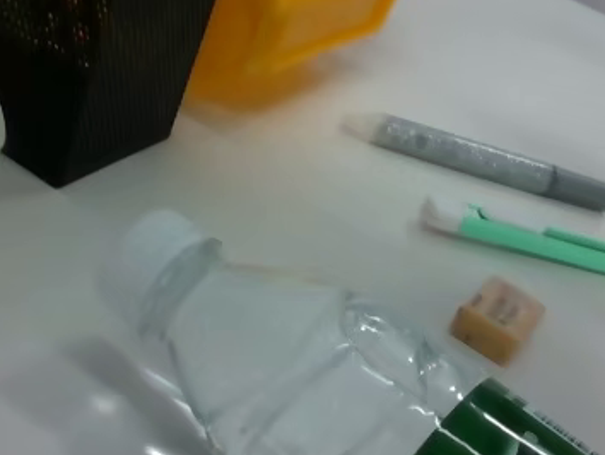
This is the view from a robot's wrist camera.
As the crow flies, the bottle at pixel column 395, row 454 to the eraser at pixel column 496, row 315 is 140 mm.
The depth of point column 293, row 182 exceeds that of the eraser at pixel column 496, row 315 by 55 mm.
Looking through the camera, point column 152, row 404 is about 285 mm away.
